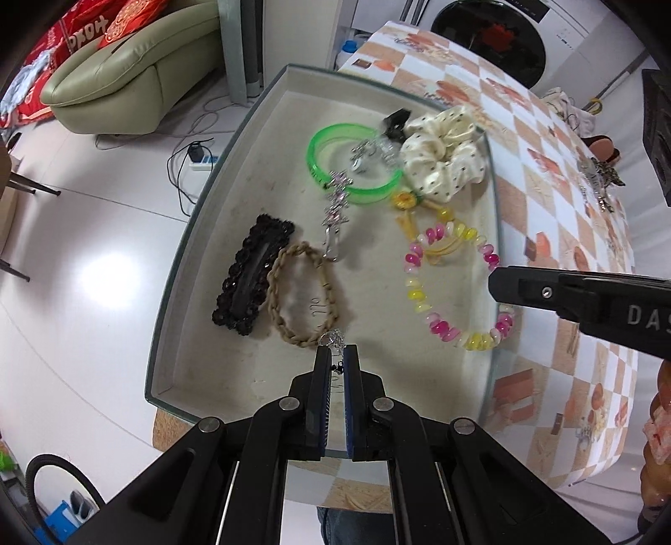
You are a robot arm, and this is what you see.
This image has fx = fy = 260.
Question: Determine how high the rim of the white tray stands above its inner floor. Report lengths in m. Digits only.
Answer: 0.026

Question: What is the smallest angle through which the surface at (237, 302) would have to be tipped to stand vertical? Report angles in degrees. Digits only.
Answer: 86

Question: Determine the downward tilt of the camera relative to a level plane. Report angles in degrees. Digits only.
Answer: 72

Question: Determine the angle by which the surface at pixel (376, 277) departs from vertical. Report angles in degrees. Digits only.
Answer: 90

